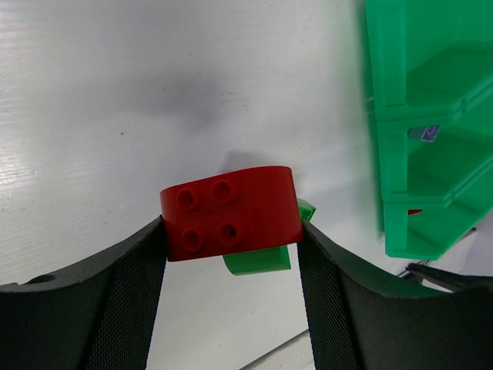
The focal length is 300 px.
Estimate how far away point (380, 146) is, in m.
0.337
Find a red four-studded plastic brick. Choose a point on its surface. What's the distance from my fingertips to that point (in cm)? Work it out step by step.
Where the fingertips would meet: pixel (233, 222), depth: about 14.9 cm
Red four-studded plastic brick: pixel (240, 211), depth: about 11.6 cm
Ahead = object depth - fingertip depth = 11.6 - 14.9 = -3.3 cm
Right of the fingertips: about 0.4 cm
Down from the fingertips: about -0.8 cm
Straight-line distance = sqrt(ahead^2 + right^2 + down^2) = sqrt((-3.3)^2 + 0.4^2 + (-0.8)^2) = 3.4 cm
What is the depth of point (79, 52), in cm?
18.5
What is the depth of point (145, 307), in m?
0.111
